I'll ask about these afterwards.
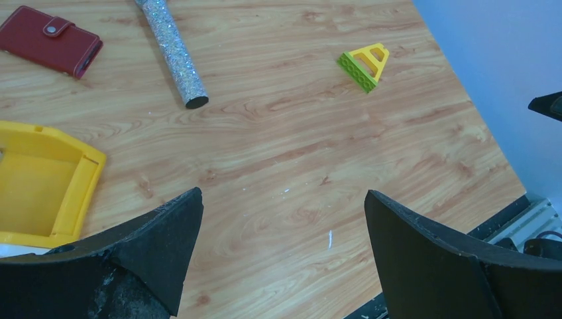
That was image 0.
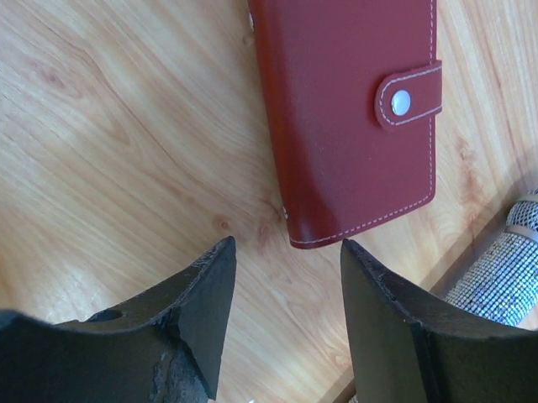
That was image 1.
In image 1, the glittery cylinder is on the right.
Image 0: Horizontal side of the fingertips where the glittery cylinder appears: left
